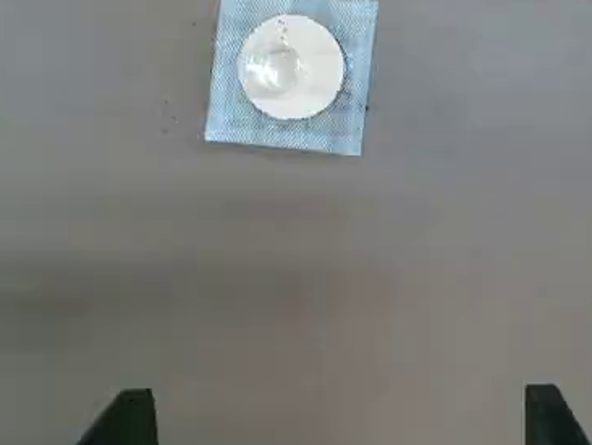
Input: What offset, measured in the gripper's frame, separates the fingertips from the white disc @ [291, 68]? Give it in cm.
Output: 6.3 cm to the left, 9.5 cm up and 35.5 cm forward.
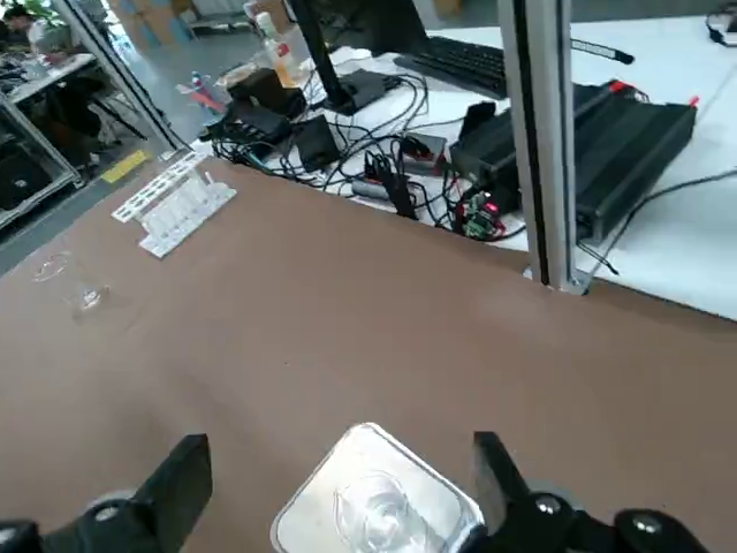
Input: What offset, measured in the gripper's frame, separates the fingertips from the balance @ [442, 506]? Give it in cm.
Output: 7.1 cm to the right, 17.1 cm down and 21.4 cm forward.
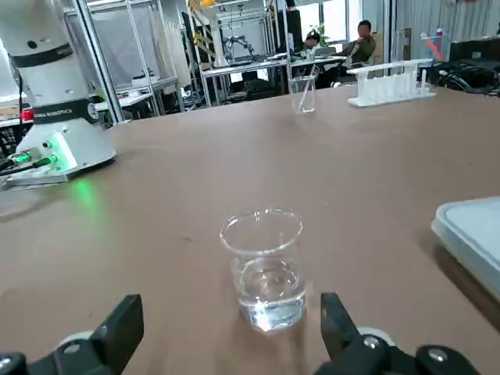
Input: What offset, measured in the gripper's frame, separates the fingertips from the balance @ [473, 235]? Give it in cm.
Output: 17.5 cm to the right, 1.1 cm up and 7.2 cm forward.
